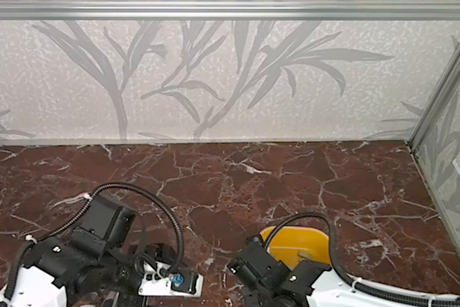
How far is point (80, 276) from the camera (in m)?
0.557
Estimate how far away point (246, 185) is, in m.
1.155
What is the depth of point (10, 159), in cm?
120.5
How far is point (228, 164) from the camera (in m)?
1.195
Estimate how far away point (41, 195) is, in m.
1.128
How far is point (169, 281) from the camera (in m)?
0.636
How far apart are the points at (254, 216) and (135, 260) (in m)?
0.494
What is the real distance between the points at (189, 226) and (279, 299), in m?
0.451
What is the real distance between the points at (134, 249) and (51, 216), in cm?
43.0
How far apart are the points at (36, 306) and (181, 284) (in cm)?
20.4
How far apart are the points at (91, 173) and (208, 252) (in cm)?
37.2
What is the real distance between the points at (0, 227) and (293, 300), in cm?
72.5
